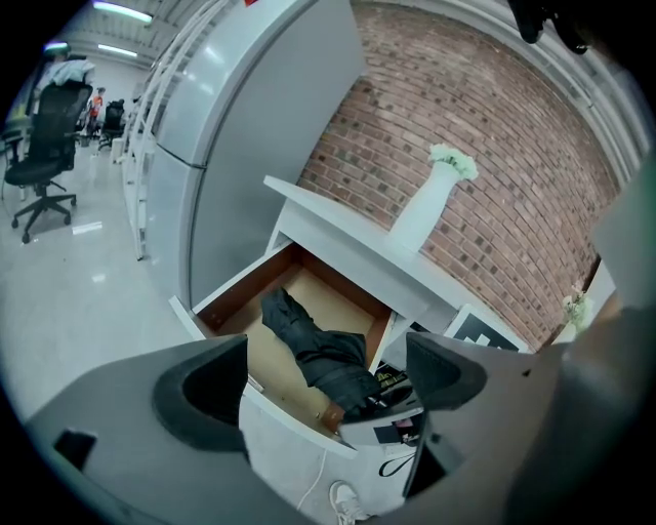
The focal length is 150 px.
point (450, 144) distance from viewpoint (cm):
52.8
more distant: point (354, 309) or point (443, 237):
point (443, 237)
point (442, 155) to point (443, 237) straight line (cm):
48.0
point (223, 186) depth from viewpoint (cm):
41.4
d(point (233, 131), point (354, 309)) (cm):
60.3
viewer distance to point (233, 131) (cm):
31.9
